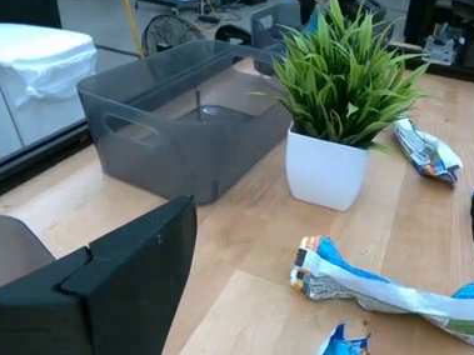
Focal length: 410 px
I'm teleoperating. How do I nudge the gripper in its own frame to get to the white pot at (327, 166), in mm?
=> The gripper should go 16 mm right, 78 mm down and 196 mm forward.
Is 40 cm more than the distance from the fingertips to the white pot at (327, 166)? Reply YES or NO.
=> YES.
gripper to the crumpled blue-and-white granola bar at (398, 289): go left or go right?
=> Right for the crumpled blue-and-white granola bar at (398, 289).
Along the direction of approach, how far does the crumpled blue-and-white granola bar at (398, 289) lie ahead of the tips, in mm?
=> Approximately 95 mm.
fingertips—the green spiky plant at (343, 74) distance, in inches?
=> It's 7.9 in.
